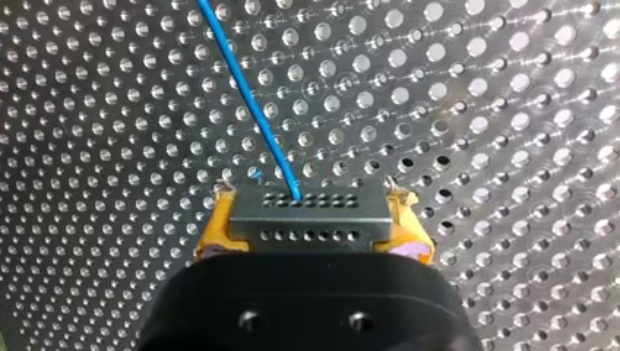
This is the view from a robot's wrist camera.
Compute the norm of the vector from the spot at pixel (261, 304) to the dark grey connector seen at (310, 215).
4.0cm.
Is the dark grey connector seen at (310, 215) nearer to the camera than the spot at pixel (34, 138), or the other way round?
The dark grey connector seen at (310, 215).
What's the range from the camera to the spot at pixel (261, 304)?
7.7cm.
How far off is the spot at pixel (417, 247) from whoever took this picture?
11.6cm.
